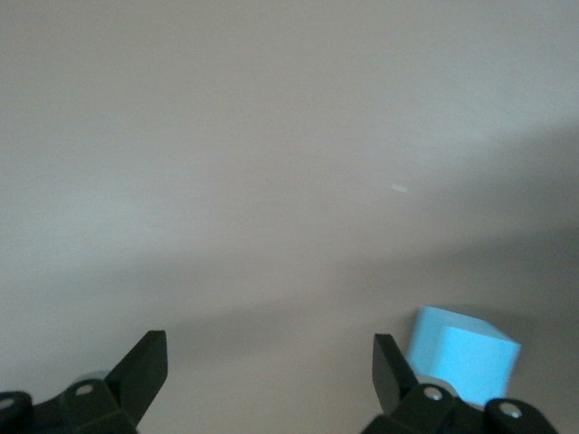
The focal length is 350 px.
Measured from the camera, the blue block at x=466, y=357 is 29 centimetres away.
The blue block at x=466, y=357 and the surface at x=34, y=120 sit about 47 centimetres from each other.
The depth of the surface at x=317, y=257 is 35 centimetres.
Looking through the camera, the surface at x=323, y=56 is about 34 centimetres away.
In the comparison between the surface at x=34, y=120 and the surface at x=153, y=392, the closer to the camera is the surface at x=153, y=392.
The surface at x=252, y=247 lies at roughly 35 centimetres from the camera.
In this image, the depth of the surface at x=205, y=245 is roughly 35 centimetres.
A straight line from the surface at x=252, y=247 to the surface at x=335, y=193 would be 10 centimetres long.
